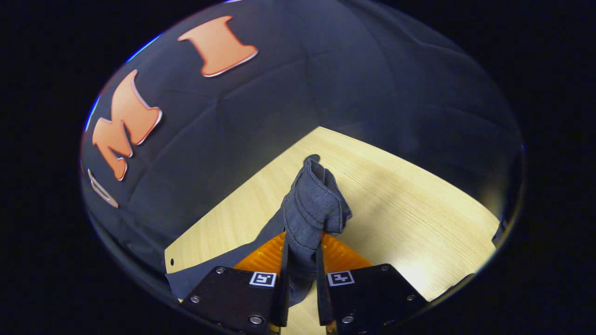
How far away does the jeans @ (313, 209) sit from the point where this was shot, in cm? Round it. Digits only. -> 13
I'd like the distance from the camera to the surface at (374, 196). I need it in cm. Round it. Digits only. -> 28
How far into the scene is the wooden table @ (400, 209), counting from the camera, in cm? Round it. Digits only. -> 23
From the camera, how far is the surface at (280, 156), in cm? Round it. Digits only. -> 54
